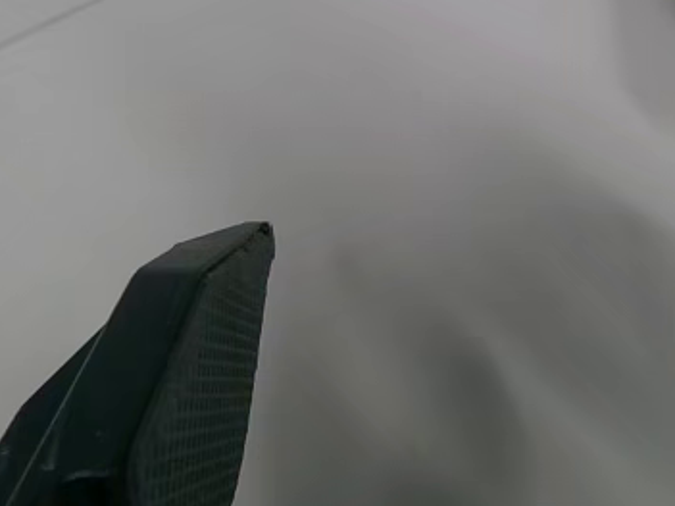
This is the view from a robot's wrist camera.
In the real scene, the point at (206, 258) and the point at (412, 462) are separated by 5.6 cm, point to point.
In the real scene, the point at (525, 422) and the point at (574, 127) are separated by 6.0 cm, point to point.
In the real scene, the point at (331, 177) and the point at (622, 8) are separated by 7.4 cm, point to point.
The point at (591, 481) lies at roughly 11.2 cm from the camera.
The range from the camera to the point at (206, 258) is 8.4 cm.
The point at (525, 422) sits 12.0 cm from the camera.
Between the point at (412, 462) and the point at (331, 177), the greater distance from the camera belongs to the point at (331, 177).
